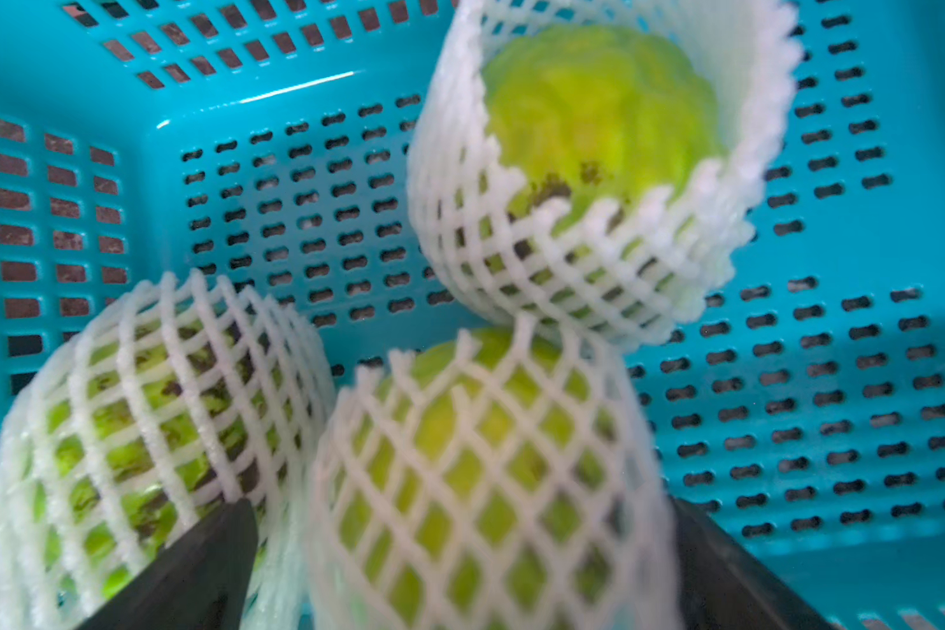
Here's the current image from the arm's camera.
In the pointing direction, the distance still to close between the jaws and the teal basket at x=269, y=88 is 124 millimeters.
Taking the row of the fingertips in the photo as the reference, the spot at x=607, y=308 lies above it.
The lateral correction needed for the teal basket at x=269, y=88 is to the left.
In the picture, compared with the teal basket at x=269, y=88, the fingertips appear lower.
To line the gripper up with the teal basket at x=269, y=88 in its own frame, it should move 73 millimeters left and 76 millimeters up.
